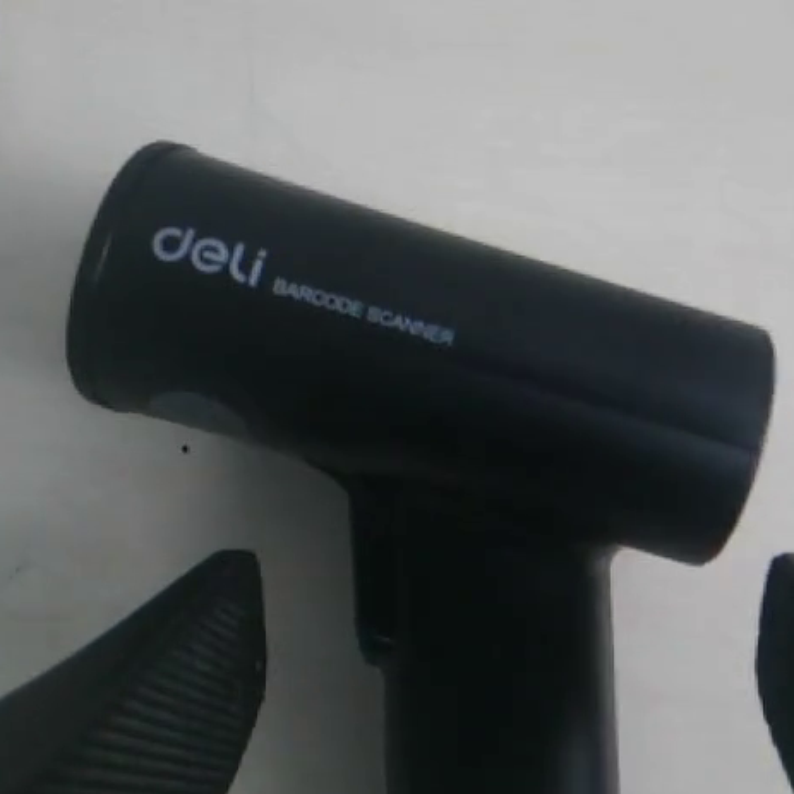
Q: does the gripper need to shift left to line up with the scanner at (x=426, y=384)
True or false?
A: true
